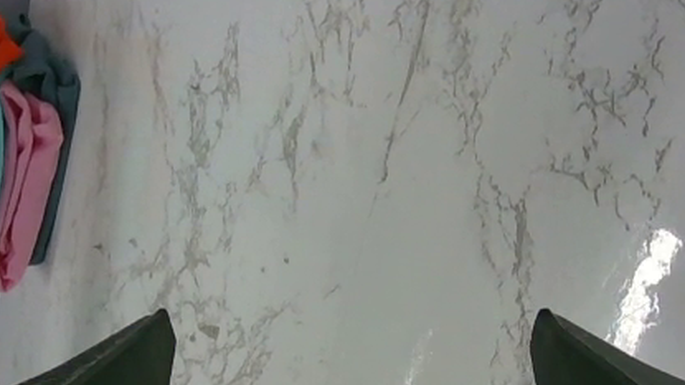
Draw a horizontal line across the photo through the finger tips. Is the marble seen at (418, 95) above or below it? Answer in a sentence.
In the photo, the marble seen at (418, 95) is above the finger tips.
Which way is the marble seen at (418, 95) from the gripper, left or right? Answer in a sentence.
The side of the gripper that the marble seen at (418, 95) is on is the right.
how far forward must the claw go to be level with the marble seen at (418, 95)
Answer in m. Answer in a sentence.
The fingertips would come level with the marble seen at (418, 95) after a forward move of 0.145m.
